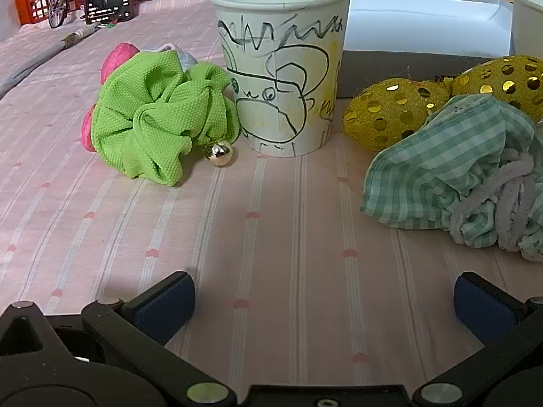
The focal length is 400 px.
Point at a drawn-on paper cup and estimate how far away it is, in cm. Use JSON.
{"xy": [284, 64], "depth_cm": 18.1}
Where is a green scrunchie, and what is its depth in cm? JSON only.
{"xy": [159, 128], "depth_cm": 18.2}
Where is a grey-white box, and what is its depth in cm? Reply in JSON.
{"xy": [423, 26], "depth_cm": 40.3}
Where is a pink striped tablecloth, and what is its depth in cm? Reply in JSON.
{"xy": [36, 219], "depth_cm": 17.5}
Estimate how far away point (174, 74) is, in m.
0.20
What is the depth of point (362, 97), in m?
0.18
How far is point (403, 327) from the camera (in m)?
0.14
